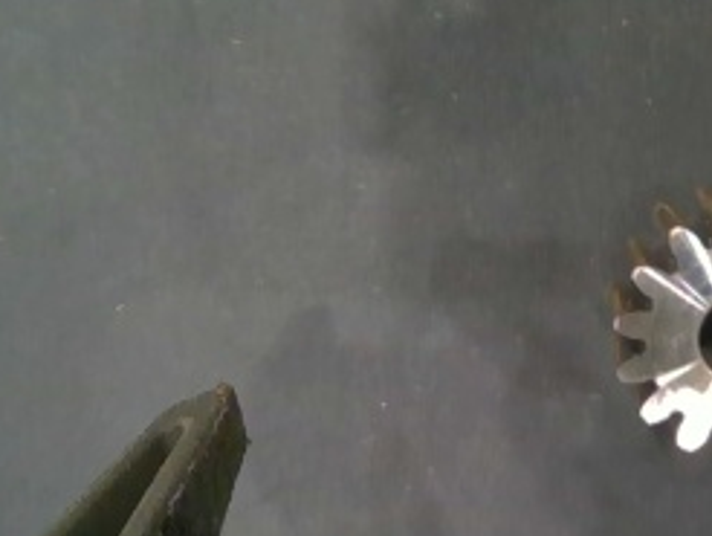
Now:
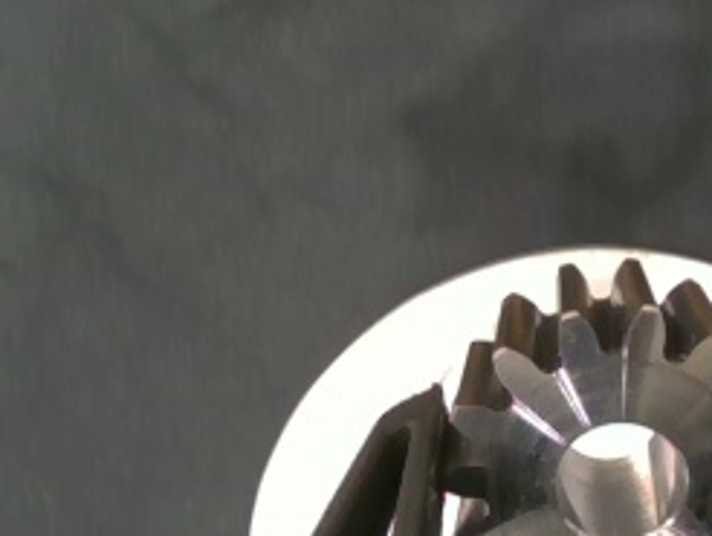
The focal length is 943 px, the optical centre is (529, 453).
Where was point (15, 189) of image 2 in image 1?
out of view
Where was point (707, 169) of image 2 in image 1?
out of view
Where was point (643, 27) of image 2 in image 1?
out of view
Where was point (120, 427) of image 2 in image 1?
out of view
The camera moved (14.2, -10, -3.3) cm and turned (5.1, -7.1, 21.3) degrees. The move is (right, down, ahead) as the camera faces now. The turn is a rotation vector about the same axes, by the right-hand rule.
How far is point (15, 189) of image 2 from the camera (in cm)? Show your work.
Match in image 1: out of view, so can't triangulate
Depth ~ 16.6 cm
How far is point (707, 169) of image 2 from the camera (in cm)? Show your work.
Match in image 1: out of view, so can't triangulate
Depth ~ 16.7 cm
